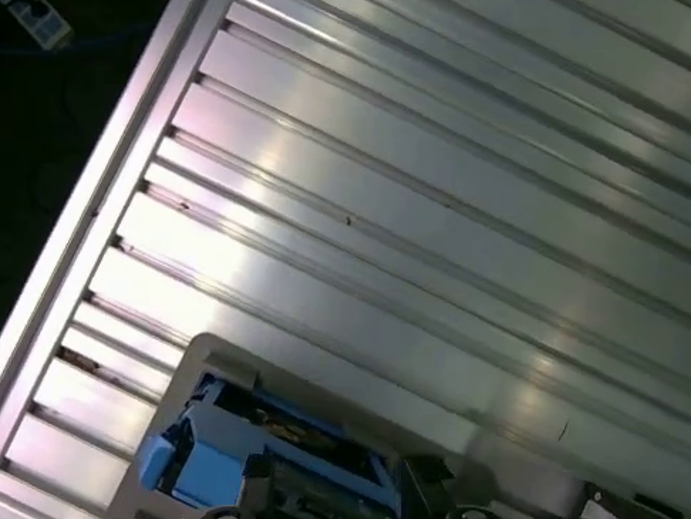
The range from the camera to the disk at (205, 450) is 201 mm.
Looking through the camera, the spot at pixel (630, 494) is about 382 mm away.
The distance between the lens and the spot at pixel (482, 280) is 378 mm.
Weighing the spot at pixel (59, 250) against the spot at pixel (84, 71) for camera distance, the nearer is the spot at pixel (59, 250).
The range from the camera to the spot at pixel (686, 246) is 391 mm.
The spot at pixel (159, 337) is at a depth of 356 mm.
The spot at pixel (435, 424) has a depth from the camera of 370 mm.
